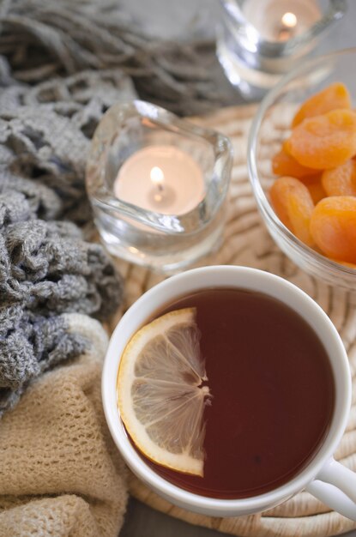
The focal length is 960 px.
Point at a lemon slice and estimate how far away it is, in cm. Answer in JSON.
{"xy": [165, 392], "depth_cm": 34.9}
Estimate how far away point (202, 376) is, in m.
0.352
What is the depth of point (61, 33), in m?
0.443
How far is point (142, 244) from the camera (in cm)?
39.8
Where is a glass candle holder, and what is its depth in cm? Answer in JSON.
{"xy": [158, 186], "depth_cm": 41.9}
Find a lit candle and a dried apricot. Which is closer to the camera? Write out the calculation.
Lit candle: at (160, 180), depth ≈ 41.9 cm
Dried apricot: at (293, 206), depth ≈ 37.7 cm
Compare the depths: 37.7 < 41.9
Answer: dried apricot
